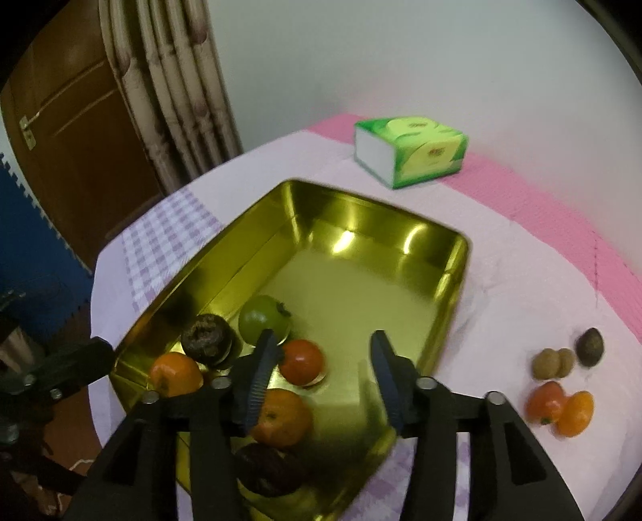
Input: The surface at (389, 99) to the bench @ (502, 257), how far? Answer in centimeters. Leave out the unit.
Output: 38.9
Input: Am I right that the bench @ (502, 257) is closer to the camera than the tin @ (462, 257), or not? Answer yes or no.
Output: no
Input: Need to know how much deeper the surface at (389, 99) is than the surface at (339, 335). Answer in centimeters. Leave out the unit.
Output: 22.1
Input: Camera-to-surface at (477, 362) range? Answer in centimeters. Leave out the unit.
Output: 14.8
